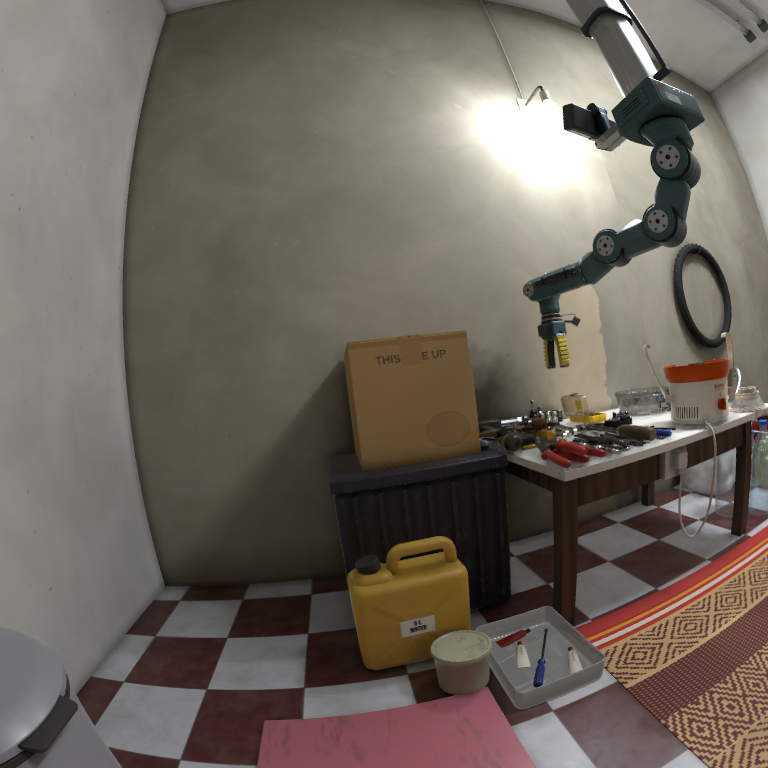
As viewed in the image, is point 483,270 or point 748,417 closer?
point 748,417

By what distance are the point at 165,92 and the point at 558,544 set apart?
78.49 inches

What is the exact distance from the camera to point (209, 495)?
113.5 cm

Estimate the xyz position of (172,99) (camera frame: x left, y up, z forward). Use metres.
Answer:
(0.834, 1.122, 1.132)

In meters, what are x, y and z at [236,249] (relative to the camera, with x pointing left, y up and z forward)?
(0.471, 0.429, 1.163)

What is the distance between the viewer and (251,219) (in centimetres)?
117.0

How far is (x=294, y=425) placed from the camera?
3.856 feet

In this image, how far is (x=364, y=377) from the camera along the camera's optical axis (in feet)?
2.98

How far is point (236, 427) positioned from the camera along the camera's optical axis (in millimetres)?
1152

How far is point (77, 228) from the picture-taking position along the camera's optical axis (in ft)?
2.68

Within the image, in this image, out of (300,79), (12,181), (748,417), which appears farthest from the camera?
(300,79)

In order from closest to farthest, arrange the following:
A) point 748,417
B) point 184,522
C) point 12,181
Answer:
1. point 12,181
2. point 748,417
3. point 184,522

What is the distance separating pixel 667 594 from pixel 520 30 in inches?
92.67

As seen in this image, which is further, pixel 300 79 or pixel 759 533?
pixel 300 79

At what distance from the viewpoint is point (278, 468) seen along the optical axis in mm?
1166

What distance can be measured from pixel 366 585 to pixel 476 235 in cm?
111.2

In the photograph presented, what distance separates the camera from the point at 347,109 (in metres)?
1.22

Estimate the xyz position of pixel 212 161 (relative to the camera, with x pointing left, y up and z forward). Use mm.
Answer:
(600, 778, 1154)

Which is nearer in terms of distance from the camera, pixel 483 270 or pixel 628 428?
pixel 628 428

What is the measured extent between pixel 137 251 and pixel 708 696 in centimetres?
185.1

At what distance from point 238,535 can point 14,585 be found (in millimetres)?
738

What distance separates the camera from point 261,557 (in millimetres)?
1150

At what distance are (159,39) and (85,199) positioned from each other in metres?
1.08
